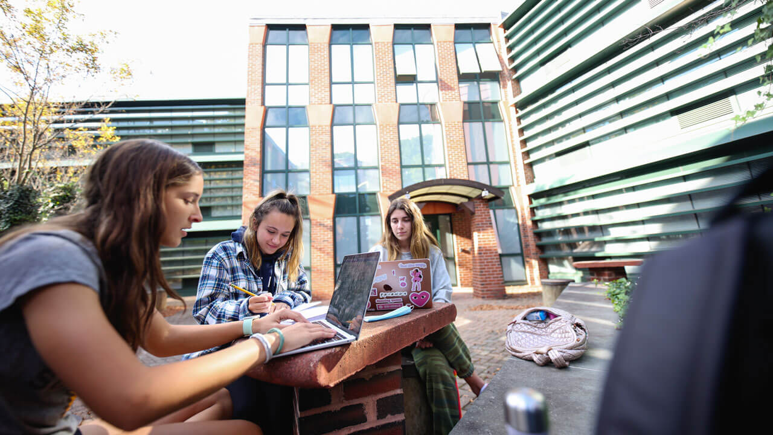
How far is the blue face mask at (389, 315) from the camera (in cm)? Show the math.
Opposite edges: (364, 321), (413, 308)
Real size ≈ 27.5 cm
Size in pixels = √((413 − 364)² + (321 − 308)²) = 51 px
Focal length ≈ 300 px
Depth = focal length × real size / size in pixels = 300 × 27.5 / 51 = 161.8 cm
